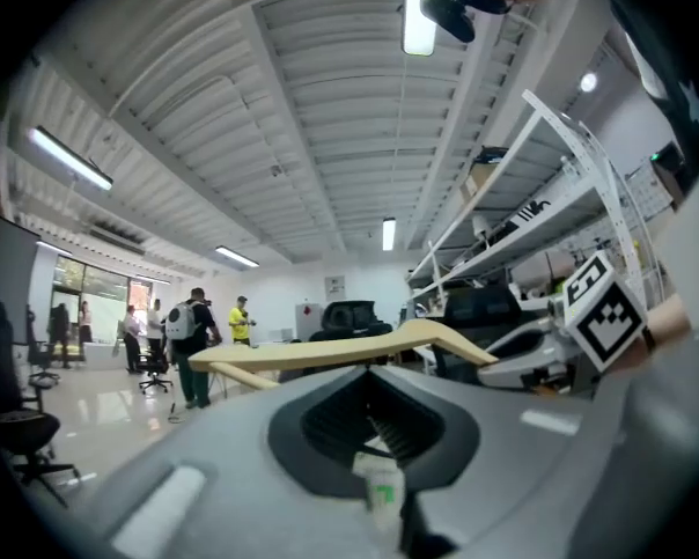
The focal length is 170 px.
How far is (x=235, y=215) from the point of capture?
232.5cm

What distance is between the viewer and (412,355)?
133.11 inches

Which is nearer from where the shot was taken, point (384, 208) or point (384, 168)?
point (384, 168)

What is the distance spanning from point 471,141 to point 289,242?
3487mm

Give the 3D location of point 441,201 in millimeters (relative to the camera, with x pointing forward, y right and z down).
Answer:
(2484, 1479, -1271)

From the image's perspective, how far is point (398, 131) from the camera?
4.561 ft

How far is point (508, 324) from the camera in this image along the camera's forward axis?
1.817 feet

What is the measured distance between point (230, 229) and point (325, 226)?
174.2cm

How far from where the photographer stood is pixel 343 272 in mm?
3949

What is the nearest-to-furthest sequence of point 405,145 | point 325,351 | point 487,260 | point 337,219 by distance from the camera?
point 325,351 < point 487,260 < point 405,145 < point 337,219

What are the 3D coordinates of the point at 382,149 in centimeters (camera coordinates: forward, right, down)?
(163.1, 34.3, -142.1)

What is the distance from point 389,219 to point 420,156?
0.919 m

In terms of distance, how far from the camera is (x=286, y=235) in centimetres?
327.7

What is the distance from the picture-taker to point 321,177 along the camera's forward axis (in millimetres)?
1968

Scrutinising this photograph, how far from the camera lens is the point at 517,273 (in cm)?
210.4

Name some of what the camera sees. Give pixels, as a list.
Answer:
- hanger (328, 351)

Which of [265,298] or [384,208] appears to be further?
[265,298]

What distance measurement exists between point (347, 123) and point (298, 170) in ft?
2.635
